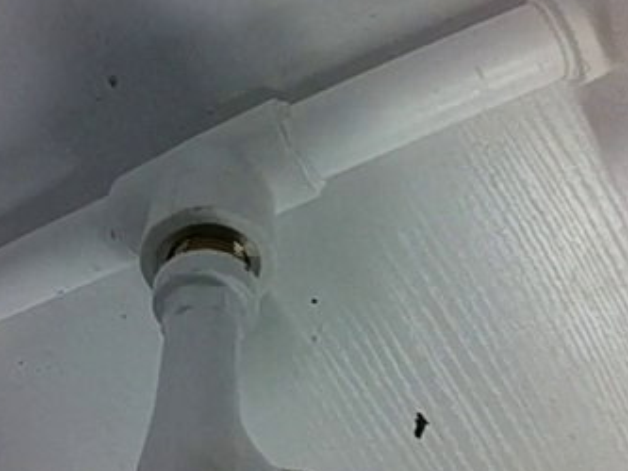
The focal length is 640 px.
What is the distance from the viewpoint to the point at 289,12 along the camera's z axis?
0.20m

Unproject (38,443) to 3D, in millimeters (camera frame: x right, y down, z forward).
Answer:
(-122, 95, 260)

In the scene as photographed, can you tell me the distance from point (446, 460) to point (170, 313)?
5.67 inches

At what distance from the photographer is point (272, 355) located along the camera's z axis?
0.772 ft

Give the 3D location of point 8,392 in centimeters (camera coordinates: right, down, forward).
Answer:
(-13.3, 7.1, 25.5)

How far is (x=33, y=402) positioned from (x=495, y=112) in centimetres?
22.0

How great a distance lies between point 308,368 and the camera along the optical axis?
23.5 cm

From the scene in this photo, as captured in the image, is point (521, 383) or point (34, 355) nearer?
point (521, 383)

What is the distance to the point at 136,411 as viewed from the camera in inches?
9.79

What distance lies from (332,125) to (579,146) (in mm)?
87

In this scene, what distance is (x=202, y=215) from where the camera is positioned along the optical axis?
163mm

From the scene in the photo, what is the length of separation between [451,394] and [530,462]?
47mm

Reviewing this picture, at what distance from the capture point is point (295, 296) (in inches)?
9.00

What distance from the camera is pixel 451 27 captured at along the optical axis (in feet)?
0.66

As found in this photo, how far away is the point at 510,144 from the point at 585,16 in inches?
2.09

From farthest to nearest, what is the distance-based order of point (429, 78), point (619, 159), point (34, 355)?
point (34, 355) → point (619, 159) → point (429, 78)

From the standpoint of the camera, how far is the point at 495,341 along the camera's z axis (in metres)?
0.23

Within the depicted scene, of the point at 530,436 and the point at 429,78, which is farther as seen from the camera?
the point at 530,436

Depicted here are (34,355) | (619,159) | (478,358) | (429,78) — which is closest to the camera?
(429,78)

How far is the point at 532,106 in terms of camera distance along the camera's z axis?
0.669 ft

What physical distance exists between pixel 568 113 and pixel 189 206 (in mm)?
129

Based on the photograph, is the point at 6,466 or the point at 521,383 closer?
the point at 521,383

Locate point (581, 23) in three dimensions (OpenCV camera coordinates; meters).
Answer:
(0.078, -0.060, 0.169)
